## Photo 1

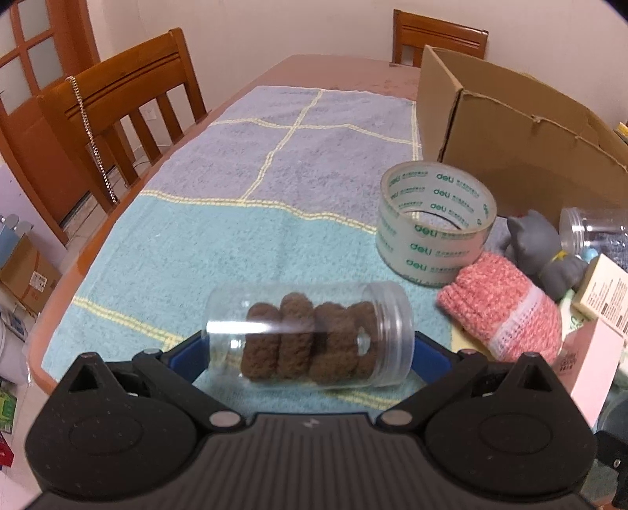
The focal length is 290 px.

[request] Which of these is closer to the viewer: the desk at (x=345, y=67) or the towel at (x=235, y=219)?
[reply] The towel
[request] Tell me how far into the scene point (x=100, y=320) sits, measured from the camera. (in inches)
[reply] Approx. 6.8 inches
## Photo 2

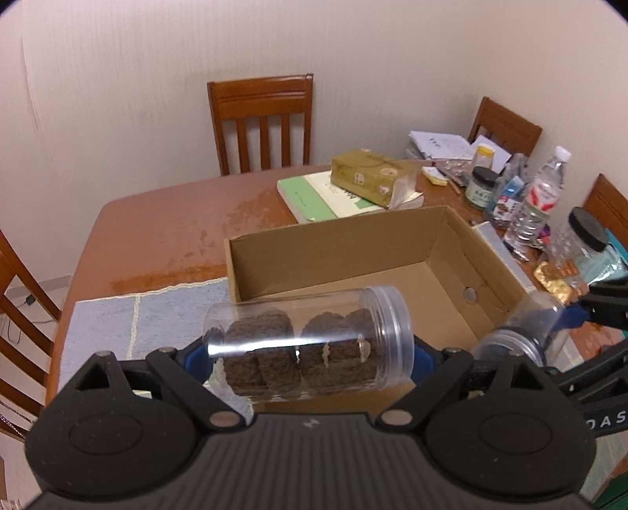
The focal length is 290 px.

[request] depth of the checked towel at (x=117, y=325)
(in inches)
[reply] Approx. 12.7 inches
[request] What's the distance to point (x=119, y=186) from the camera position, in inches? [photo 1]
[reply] Approx. 57.7 inches
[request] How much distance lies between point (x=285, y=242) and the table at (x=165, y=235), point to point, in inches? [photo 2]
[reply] Approx. 10.3 inches
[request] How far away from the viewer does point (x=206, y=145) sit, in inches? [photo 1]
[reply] Approx. 11.9 inches
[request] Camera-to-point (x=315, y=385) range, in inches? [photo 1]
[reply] Approx. 4.7 inches
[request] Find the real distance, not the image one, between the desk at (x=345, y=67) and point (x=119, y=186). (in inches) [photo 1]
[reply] Approx. 61.7 inches
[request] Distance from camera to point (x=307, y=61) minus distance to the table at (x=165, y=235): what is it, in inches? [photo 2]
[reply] Approx. 17.1 inches
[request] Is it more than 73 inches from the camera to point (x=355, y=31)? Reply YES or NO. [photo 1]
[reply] NO
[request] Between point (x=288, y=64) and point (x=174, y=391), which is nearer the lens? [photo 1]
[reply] Point (x=174, y=391)
